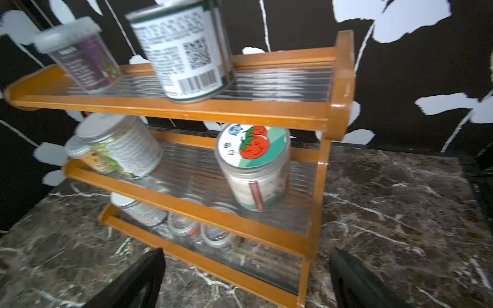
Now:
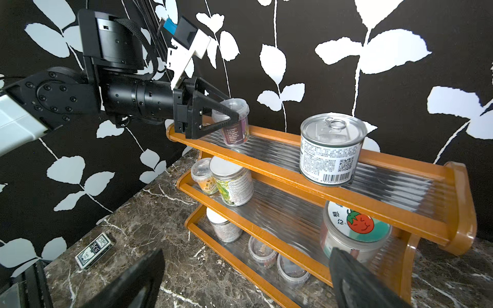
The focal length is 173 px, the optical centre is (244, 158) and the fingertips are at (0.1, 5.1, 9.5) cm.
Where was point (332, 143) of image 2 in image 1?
[153, 10]
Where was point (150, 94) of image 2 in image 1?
out of view
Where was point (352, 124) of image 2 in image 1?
out of view
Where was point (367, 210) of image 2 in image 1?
[236, 114]
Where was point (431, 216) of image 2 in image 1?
[313, 101]
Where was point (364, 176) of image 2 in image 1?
[251, 83]
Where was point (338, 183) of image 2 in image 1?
[204, 92]
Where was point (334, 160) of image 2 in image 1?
[175, 47]
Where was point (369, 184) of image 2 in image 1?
[255, 89]
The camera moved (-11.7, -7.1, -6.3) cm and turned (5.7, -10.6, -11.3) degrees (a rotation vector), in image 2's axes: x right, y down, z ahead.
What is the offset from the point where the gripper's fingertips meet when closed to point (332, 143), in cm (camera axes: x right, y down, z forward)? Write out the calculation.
Match in image 1: (153, 10)
Lens distortion: small
With the camera's turn undone = (153, 10) rotated by (-5.7, 10.6, 11.3) degrees = (220, 35)
Disparity in x = 220 − 332 = -112 px
Pixels from centre = 220 − 244 = -24 px
Depth = (focal length × move right − pixels from centre × move ahead) / disparity = (173 × (-11.7) − (-24) × (-6.3)) / (-112) = (-2024.1 − 151.2) / (-112) = -2175.3 / (-112) = 19.4 cm
Right of the camera ≈ 10.0 cm
Down from the camera ≈ -1.6 cm
From the fingertips = (right, down, depth) − fingertips = (10.0, -1.6, 19.4) − (0.1, 5.1, 9.5) = (9.9, -6.7, 9.9) cm
Would the fingertips close on that exact spot? no
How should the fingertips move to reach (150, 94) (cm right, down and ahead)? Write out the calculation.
Match in image 1: out of view, so can't triangulate
Depth by eye ≈ 26.2 cm
Right of the camera ≈ -14.3 cm
Down from the camera ≈ -9.0 cm
From the fingertips = (right, down, depth) − fingertips = (-14.3, -9.0, 26.2) − (0.1, 5.1, 9.5) = (-14.4, -14.1, 16.7) cm
Would the fingertips close on that exact spot? no
